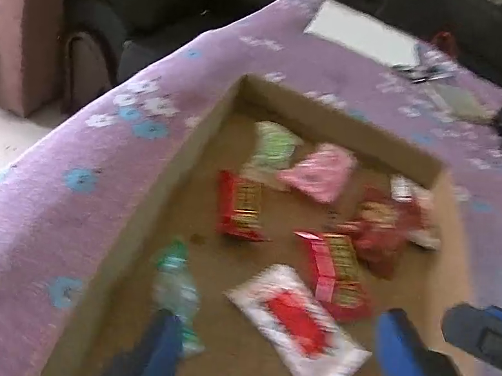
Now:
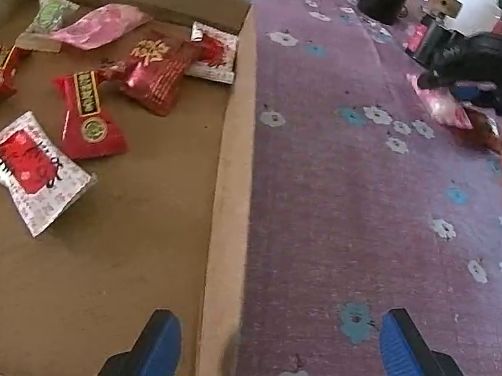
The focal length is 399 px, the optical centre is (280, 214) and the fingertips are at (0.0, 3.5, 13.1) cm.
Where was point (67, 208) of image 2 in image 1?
out of view
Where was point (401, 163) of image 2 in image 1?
out of view
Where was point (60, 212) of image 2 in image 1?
out of view
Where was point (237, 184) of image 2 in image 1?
[464, 363]
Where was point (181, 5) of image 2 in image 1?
[383, 154]
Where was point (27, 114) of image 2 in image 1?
[284, 268]
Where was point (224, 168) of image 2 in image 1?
[446, 342]
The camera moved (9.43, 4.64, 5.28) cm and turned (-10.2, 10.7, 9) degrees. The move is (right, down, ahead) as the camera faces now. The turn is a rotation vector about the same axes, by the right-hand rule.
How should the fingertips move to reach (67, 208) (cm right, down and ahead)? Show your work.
Match in image 1: out of view, so can't triangulate
Depth by eye ≈ 15.0 cm
Right of the camera ≈ -8.9 cm
Down from the camera ≈ -0.3 cm
Offset = (right, down, depth) - fingertips = (-8.9, -0.3, 15.0) - (0.0, 3.5, 13.1) = (-8.9, -3.8, 1.9) cm
Between the fingers? no
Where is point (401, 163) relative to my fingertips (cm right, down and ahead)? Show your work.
Match in image 1: out of view, so can't triangulate
Depth by eye ≈ 28.5 cm
Right of the camera ≈ 8.9 cm
Down from the camera ≈ -3.8 cm
Offset = (right, down, depth) - fingertips = (8.9, -3.8, 28.5) - (0.0, 3.5, 13.1) = (8.9, -7.3, 15.4) cm
Between the fingers? no
